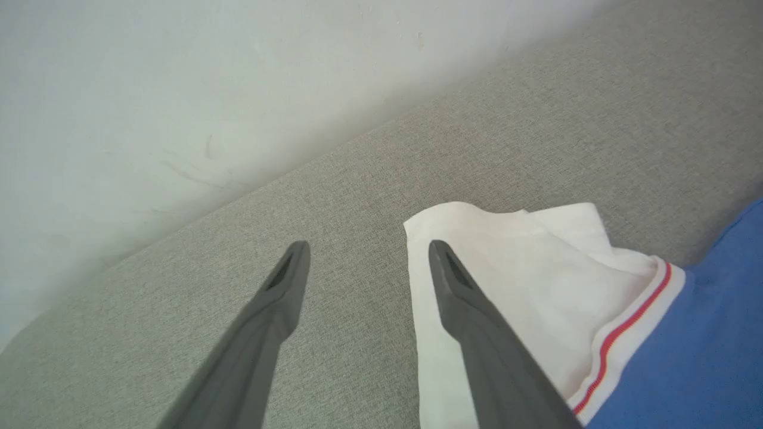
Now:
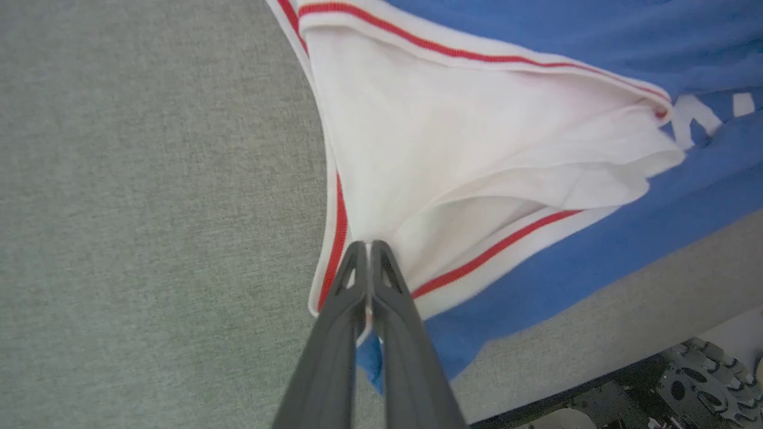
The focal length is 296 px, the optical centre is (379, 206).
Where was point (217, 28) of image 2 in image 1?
out of view
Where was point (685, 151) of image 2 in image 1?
out of view
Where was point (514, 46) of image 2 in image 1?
out of view
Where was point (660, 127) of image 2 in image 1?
out of view
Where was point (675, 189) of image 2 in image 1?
out of view
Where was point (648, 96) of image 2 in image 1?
out of view
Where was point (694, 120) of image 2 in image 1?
out of view
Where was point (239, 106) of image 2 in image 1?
out of view
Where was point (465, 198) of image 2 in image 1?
out of view
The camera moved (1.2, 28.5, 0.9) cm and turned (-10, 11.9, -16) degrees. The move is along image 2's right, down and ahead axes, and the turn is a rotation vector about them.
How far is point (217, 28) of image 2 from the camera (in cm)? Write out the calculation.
In image 1: out of view, so can't triangulate
Estimated depth ~ 13.0 cm
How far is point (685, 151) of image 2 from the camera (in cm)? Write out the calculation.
In image 1: out of view, so can't triangulate
Estimated depth ~ 14.3 cm
